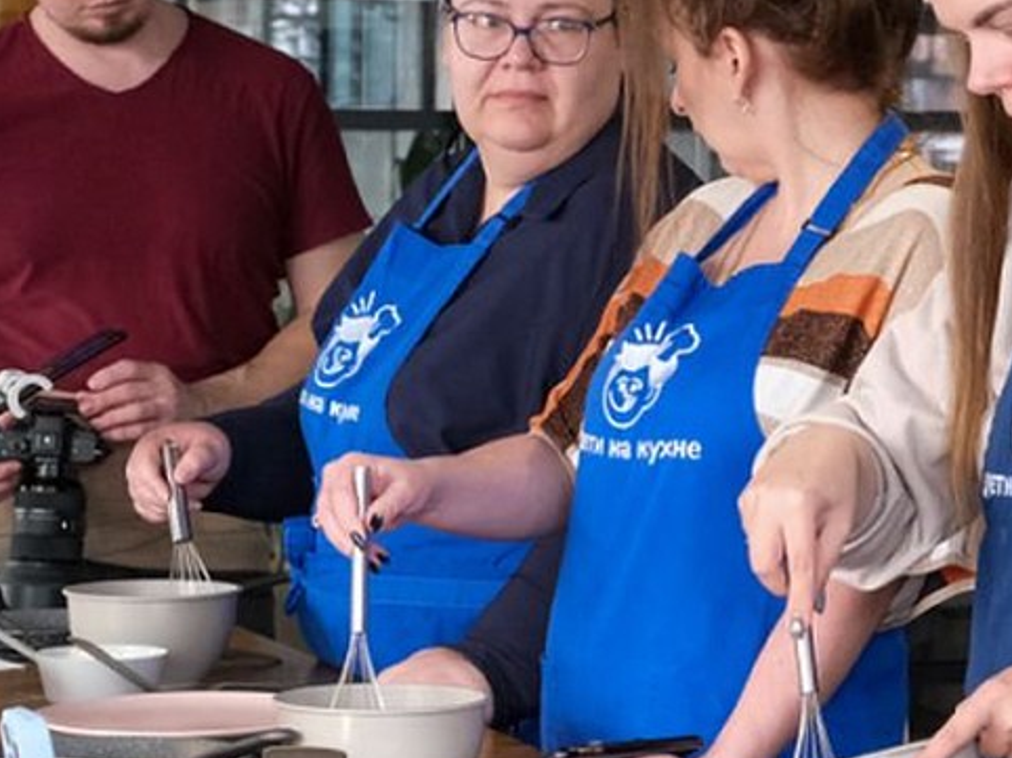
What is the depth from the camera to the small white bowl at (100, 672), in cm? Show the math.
Opposite edges: (38, 672), (165, 658)
True span across the view ≈ 13.0 cm
Span in the image = √((165 − 38)² + (672 − 658)²) = 128 px
Focal length ≈ 3250 px
Distance from the camera = focal length × true span ÷ span in the image = 3250 × 13.0 ÷ 128 = 330.1 cm
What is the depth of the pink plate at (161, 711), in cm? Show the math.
Opposite edges: (41, 714), (280, 714)
True span across the view ≈ 21.8 cm
Span in the image = 280 − 41 = 239 px
Distance from the camera = focal length × true span ÷ span in the image = 3250 × 21.8 ÷ 239 = 296.4 cm
